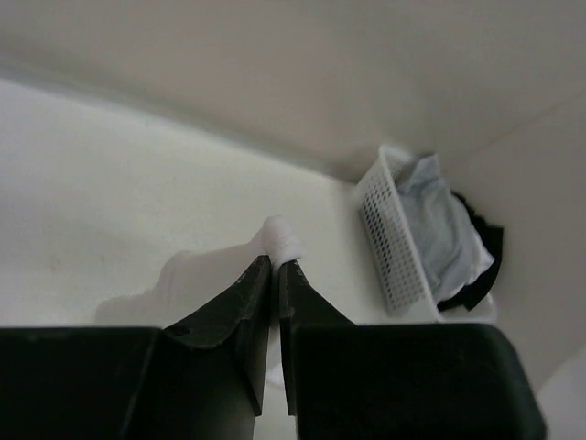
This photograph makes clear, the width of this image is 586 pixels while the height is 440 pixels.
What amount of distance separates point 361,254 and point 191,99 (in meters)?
0.393

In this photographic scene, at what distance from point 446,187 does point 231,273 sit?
517 millimetres

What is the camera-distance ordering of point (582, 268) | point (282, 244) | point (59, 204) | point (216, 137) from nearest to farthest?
point (282, 244)
point (59, 204)
point (216, 137)
point (582, 268)

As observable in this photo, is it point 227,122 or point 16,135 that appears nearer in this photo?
point 16,135

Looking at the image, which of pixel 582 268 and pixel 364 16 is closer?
pixel 364 16

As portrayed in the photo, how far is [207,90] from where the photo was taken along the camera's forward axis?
0.488 metres

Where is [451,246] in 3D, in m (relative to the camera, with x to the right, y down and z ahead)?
(0.305, 0.039, 0.653)

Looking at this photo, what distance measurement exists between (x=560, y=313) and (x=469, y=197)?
0.277 m

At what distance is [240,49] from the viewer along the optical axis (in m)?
0.437

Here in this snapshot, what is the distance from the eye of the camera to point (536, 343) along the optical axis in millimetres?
643

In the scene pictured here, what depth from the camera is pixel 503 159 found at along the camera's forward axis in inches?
28.56

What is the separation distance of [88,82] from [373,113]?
420mm

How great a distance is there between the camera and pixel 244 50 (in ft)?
1.446

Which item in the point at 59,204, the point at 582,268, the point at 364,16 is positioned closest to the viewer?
the point at 59,204

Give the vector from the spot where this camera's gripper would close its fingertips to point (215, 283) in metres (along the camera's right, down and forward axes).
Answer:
(-0.082, 0.056, 0.291)

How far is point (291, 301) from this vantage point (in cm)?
9.3

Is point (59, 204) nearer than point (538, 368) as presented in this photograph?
Yes

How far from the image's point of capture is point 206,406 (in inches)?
2.03

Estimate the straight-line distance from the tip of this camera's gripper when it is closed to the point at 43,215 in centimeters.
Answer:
31.1

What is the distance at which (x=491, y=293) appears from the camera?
2.337 ft

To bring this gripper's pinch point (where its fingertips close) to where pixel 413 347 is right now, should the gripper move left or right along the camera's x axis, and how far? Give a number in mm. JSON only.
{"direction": "right", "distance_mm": 16}

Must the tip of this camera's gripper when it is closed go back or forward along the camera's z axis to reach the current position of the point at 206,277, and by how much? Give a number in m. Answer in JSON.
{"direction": "forward", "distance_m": 0.287}

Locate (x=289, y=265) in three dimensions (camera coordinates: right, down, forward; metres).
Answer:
(0.001, 0.014, 0.128)

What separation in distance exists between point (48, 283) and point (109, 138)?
0.628 feet

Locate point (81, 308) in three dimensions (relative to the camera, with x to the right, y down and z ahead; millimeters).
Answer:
(-196, 79, 338)

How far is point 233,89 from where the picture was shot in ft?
1.627

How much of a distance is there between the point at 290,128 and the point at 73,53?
31.7cm
